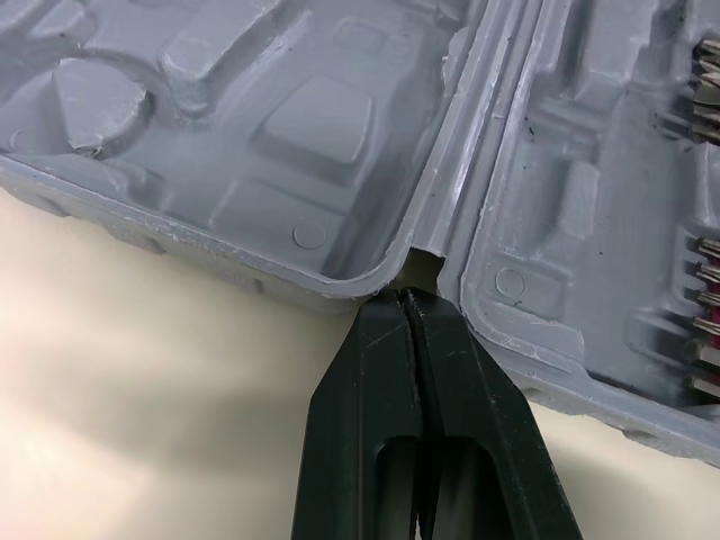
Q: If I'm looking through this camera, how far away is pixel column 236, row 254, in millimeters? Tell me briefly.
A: Measured from the camera, pixel column 236, row 254 is 91 mm away.
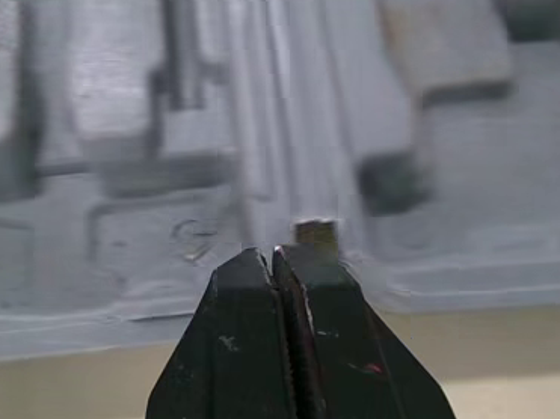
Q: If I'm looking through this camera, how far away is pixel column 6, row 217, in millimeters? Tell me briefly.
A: Measured from the camera, pixel column 6, row 217 is 119 mm away.
